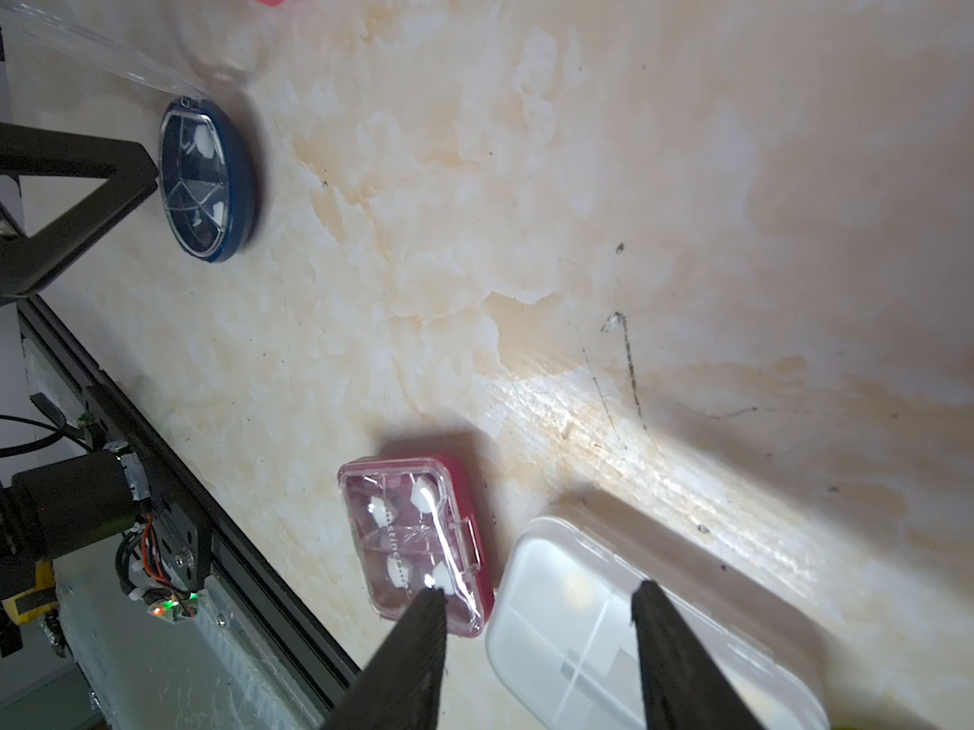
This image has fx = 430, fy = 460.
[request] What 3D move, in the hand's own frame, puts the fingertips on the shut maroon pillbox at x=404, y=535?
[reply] Left 5.7 cm; down 4.5 cm; forward 6.5 cm.
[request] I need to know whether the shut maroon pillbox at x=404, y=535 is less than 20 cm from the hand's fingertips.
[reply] Yes.
